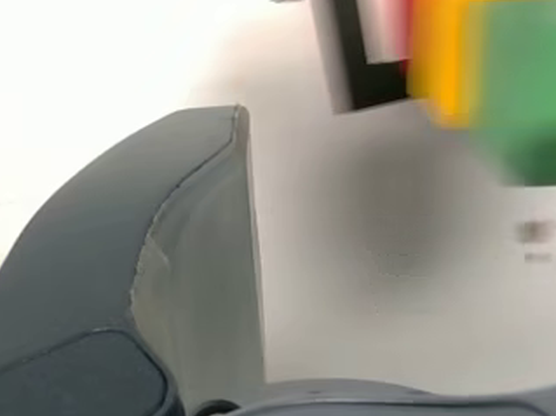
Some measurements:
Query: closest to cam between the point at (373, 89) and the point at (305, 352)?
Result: The point at (373, 89) is the nearer one.
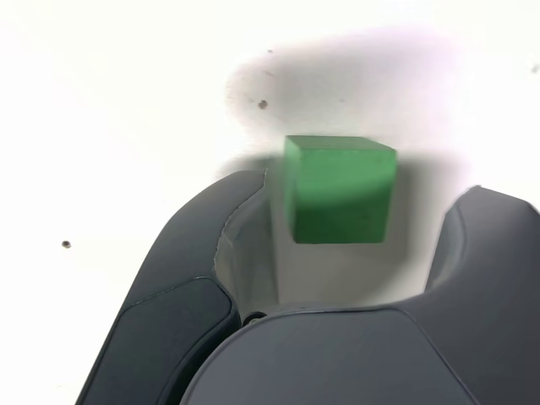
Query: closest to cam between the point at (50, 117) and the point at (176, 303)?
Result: The point at (176, 303) is the nearer one.
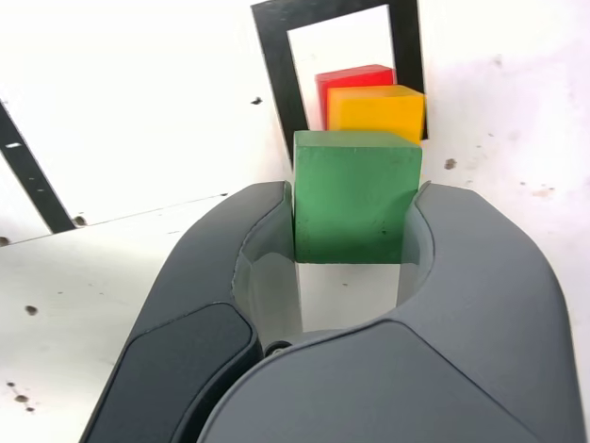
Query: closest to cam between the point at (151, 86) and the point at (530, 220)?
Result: The point at (151, 86) is the nearer one.
